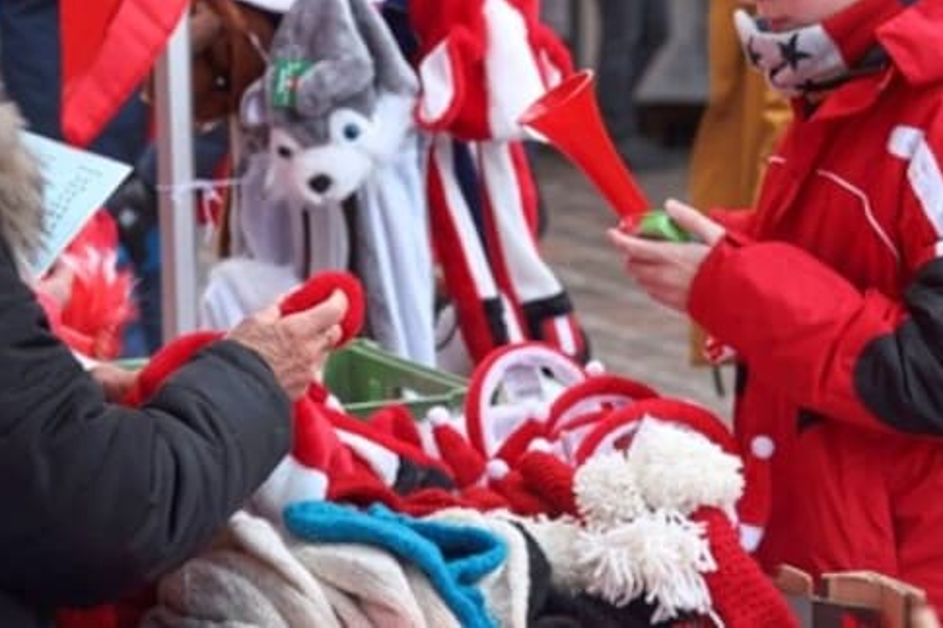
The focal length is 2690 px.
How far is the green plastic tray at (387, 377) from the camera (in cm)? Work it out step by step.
Endpoints: (329, 358), (459, 408)
Actual size ≈ 21.6 cm
Apparent size = √((459 - 329)² + (408 - 358)²) = 139 px
Depth = focal length × actual size / apparent size = 2690 × 21.6 / 139 = 418.0 cm
